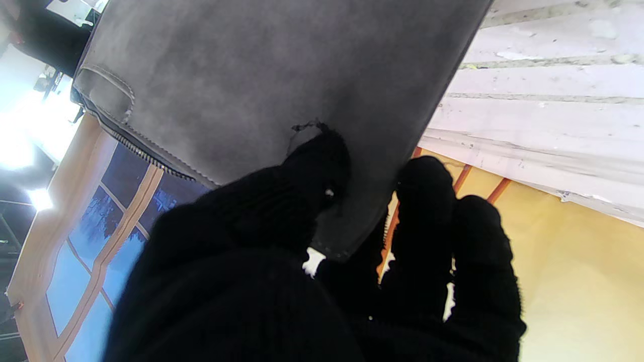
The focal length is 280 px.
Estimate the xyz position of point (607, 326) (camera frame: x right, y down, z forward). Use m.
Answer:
(0.372, 0.185, 0.347)

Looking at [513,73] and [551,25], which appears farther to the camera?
[513,73]

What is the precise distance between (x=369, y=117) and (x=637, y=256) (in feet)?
1.610

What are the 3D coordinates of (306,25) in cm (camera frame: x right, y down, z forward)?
(-0.7, -7.9, 13.6)

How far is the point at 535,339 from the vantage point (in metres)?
0.369

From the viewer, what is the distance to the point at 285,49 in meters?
0.140

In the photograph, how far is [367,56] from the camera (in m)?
0.126

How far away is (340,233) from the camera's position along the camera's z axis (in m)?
0.129

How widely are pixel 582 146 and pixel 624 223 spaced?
0.766 feet

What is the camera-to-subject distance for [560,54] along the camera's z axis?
7.03 inches

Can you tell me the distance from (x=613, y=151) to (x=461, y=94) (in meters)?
0.144

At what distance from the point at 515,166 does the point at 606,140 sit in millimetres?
168

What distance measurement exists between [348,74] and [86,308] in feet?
3.499

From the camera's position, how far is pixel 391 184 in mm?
123

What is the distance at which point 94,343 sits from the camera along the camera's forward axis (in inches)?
29.10

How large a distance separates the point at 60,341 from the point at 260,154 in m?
1.141

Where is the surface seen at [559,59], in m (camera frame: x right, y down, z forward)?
(0.162, -0.084, 0.183)

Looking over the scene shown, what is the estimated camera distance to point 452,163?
0.516 meters

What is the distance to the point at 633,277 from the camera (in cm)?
35.7

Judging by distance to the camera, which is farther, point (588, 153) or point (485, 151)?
point (485, 151)

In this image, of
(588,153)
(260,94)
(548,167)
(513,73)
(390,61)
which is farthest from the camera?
(548,167)

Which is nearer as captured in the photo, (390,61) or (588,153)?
(390,61)

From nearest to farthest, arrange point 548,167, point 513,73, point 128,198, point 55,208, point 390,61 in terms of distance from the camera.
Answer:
point 390,61
point 513,73
point 548,167
point 128,198
point 55,208
